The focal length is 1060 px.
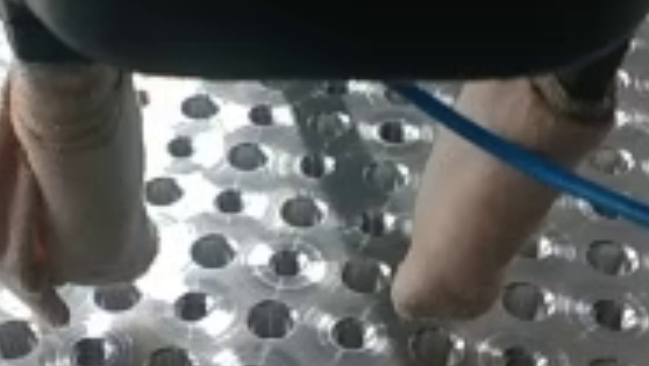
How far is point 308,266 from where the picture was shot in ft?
0.64

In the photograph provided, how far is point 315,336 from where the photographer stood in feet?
0.59

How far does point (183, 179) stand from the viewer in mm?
211

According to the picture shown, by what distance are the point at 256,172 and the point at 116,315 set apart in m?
0.04

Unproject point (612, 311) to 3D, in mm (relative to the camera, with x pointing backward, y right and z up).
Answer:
(-189, 49, -22)

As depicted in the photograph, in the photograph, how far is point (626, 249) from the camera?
0.20 meters

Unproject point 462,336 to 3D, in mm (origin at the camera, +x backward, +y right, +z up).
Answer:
(-182, 23, -26)

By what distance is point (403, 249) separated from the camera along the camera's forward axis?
0.649ft

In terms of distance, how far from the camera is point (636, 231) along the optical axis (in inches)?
7.99

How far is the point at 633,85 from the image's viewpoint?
239 mm

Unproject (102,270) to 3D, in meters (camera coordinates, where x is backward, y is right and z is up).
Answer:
(-0.150, -0.032, -0.013)

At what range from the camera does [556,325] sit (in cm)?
18.5

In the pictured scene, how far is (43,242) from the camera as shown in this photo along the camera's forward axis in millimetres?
145
